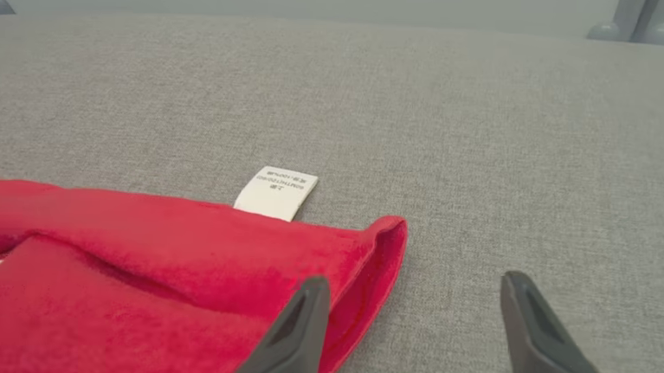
Need to know if the surface at (x=350, y=106) is further from the camera than the surface at (x=213, y=41). Return a boolean.
=> False
Give me the direct distance from the surface at (x=33, y=121) to the surface at (x=171, y=213). In cm, please. Round it. Don't use digits.
=> Fifteen centimetres
What's the depth of the surface at (x=83, y=357) in this frame (cm)? Round it. Don't use digits.
=> Thirteen centimetres
Work out how far the surface at (x=140, y=277) is from the camera's viewpoint. In cm, please. Round it. Don't use digits.
=> Sixteen centimetres
